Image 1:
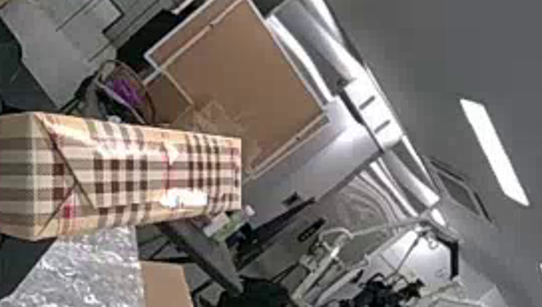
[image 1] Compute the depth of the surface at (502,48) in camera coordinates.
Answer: Judging by eye, the surface at (502,48) is 9.8 ft from the camera.
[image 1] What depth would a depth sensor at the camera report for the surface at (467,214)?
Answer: Relative to the camera, the surface at (467,214) sits at a depth of 19.4 ft.
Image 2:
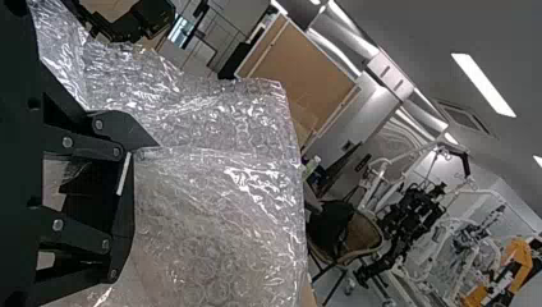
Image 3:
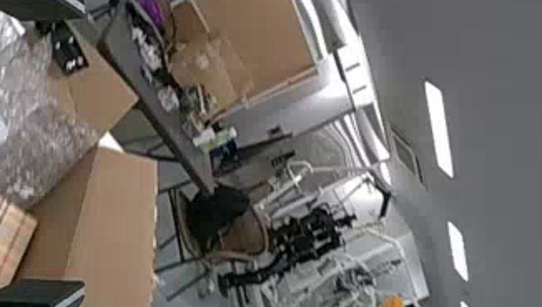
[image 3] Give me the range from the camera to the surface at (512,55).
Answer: The surface at (512,55) appears at a camera distance of 8.2 ft.
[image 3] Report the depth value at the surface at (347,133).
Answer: The surface at (347,133) is at a depth of 16.8 ft.
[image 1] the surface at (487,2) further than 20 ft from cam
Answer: no
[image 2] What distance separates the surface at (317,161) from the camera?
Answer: The surface at (317,161) is at a depth of 5.4 ft.
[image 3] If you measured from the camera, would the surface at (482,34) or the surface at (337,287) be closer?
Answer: In the comparison between the surface at (482,34) and the surface at (337,287), the closer to the camera is the surface at (482,34).
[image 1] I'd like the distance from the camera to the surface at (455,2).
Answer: The camera's distance to the surface at (455,2) comes out to 10.1 ft.
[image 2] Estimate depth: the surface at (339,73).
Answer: The surface at (339,73) appears at a camera distance of 12.0 ft.
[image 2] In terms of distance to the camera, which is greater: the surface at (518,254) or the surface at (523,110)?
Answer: From the camera's viewpoint, the farther of the surface at (518,254) and the surface at (523,110) is the surface at (518,254).
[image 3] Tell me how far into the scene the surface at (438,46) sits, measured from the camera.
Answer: The camera is separated from the surface at (438,46) by 11.2 ft.
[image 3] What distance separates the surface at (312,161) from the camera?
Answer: The estimated depth of the surface at (312,161) from the camera is 16.9 ft.
